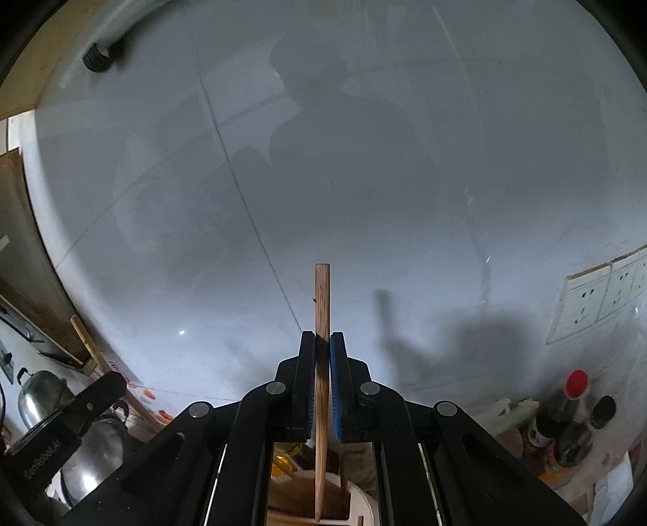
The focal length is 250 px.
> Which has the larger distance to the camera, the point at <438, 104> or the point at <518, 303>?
The point at <518, 303>.
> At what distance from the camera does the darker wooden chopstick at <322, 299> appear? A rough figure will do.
12 cm.
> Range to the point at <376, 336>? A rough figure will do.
22 cm.
